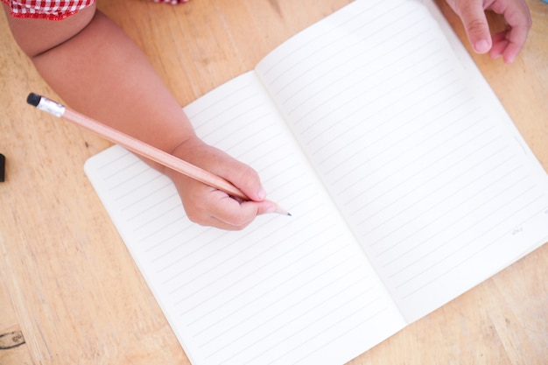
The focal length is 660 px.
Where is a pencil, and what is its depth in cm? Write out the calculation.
Pixel: (139, 148)
Edges: (29, 95), (289, 214)
Size in pixels = √((289 − 29)² + (214 − 95)²) = 286 px
Physical size ≈ 17.5 cm
Distance = focal length × physical size / size in pixels = 660 × 17.5 / 286 = 40.4 cm
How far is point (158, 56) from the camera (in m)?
0.530
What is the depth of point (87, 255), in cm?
50.9
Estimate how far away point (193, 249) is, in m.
0.505
